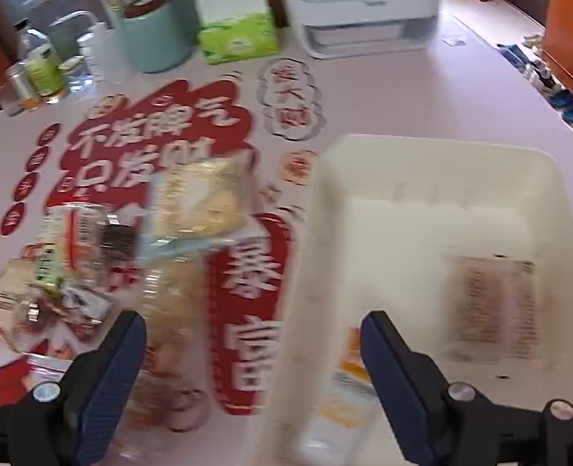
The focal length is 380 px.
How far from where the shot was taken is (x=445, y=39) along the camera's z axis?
0.59 meters

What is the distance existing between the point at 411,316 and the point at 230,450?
7.53 inches

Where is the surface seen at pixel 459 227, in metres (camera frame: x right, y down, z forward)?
(0.179, -0.004, 0.359)

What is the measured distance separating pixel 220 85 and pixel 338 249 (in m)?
0.36

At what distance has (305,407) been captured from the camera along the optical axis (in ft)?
0.91

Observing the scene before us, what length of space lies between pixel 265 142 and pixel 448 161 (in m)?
0.23

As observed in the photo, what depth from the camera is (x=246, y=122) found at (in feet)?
1.64

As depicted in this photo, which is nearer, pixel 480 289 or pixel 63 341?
pixel 480 289

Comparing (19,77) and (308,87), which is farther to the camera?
(19,77)

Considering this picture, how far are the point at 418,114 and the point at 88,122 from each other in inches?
21.08

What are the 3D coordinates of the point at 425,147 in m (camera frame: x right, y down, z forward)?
(0.129, -0.077, 0.324)

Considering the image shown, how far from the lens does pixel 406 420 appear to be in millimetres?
79

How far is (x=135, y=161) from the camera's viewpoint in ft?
1.60

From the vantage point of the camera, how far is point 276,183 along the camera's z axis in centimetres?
42.8

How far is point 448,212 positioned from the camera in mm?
370

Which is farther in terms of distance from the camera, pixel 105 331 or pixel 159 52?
pixel 159 52

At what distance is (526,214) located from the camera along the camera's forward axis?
0.34 m

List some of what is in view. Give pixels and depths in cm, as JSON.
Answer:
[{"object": "white bin", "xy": [424, 169], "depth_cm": 34.4}]
